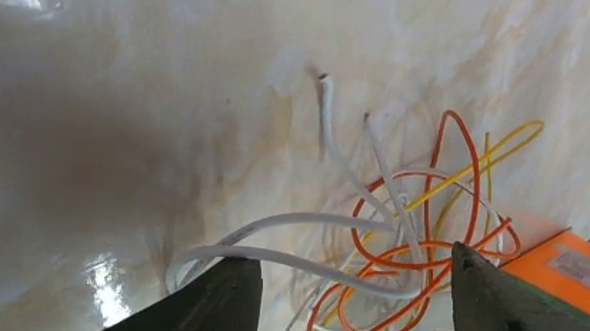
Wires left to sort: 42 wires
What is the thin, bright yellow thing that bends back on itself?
A yellow wire
Sideways move to line up with the orange box seen at (579, 273), please. A rough figure will do.
Right 16 centimetres.
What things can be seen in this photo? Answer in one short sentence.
A tangle of wires, an orange object at the right edge and two dark gripper fingers are seen over a shiny, pale surface.
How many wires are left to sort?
42 wires
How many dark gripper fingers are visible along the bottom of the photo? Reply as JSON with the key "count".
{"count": 2}
